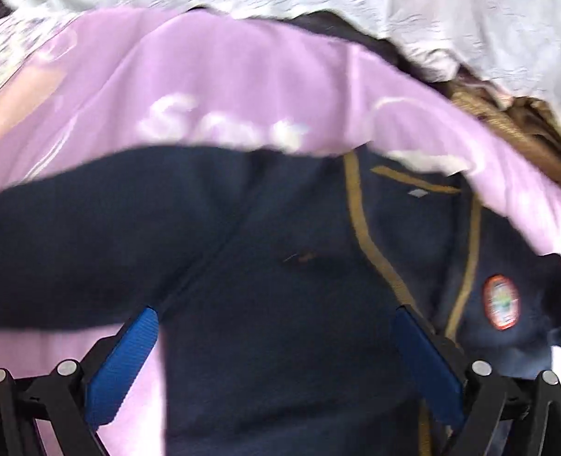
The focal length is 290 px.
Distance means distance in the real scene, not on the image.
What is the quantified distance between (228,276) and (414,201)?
0.184 metres

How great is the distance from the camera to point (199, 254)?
16.1cm

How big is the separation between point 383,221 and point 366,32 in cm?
39.5

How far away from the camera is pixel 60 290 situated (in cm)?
12.6

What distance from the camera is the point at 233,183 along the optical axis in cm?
19.5

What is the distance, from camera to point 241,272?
0.522ft

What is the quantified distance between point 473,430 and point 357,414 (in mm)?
110

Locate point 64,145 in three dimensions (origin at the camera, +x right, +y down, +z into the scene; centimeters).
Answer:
(-18.5, -7.0, 18.5)

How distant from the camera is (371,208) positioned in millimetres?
217

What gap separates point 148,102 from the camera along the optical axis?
225 mm

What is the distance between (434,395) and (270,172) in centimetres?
17.4

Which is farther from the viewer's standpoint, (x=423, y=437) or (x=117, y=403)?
(x=423, y=437)

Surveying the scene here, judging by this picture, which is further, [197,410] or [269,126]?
[269,126]

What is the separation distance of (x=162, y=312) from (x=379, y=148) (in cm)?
24.7

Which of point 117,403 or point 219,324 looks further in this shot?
point 219,324

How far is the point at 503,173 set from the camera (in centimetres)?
28.6

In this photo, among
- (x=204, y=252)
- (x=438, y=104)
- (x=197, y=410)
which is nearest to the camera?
(x=197, y=410)

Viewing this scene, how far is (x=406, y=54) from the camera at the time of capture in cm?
40.8

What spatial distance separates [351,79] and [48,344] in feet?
1.267

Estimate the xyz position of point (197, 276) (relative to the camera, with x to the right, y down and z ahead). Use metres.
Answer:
(-0.046, 0.027, 0.153)

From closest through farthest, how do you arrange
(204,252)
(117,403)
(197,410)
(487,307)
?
(117,403) < (197,410) < (204,252) < (487,307)

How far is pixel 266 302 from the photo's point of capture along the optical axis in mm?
154

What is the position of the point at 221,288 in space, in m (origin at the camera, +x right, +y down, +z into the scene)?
(-0.032, 0.033, 0.152)
